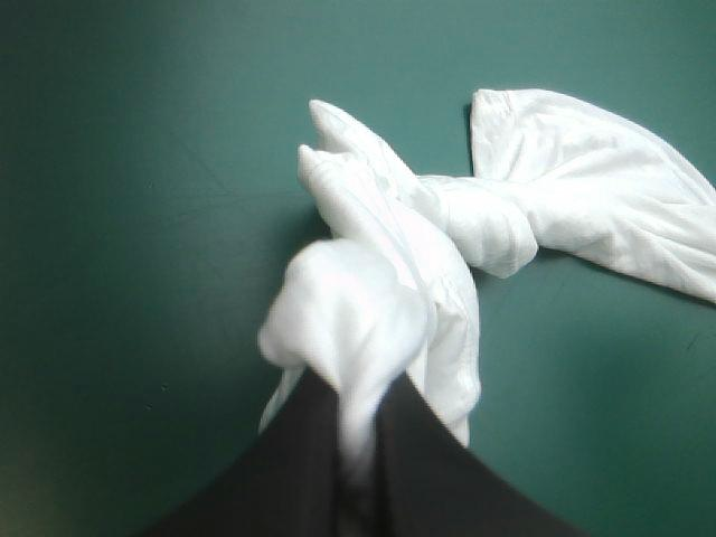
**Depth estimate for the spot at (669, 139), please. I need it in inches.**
around 18.4 inches

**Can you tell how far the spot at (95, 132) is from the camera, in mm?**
around 371 millimetres

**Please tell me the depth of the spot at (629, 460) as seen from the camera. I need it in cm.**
around 38.9 centimetres

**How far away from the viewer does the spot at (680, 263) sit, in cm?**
around 42.2 centimetres

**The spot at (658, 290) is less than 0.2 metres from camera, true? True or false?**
false

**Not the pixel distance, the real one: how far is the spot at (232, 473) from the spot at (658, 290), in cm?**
around 43.5 centimetres

